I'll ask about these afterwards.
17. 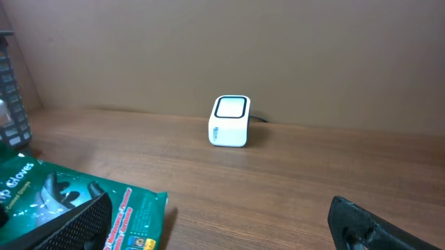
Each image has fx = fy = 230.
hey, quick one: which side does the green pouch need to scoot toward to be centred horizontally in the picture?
right
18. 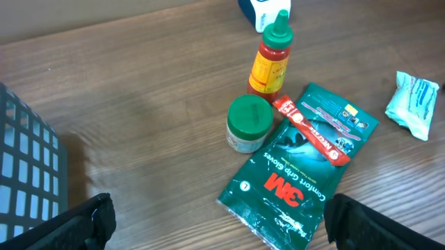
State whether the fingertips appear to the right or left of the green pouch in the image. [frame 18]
left
